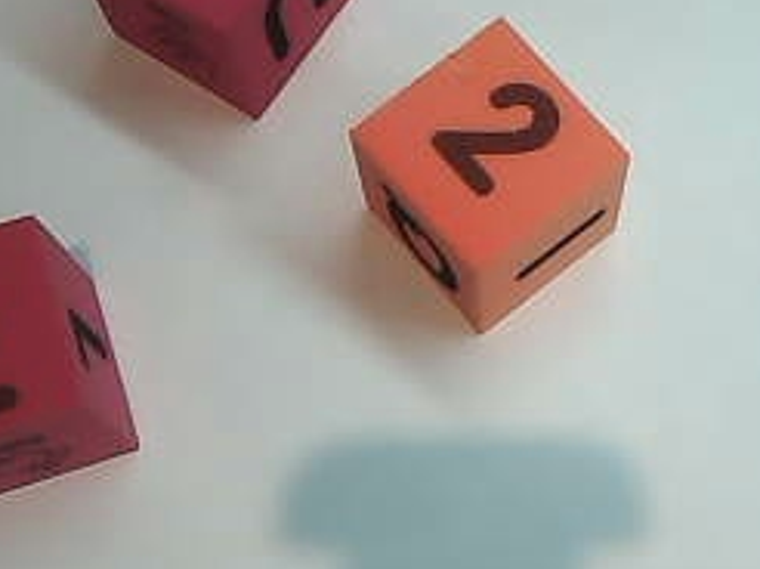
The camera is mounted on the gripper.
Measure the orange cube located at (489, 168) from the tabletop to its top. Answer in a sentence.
I'd say 5.1 centimetres.

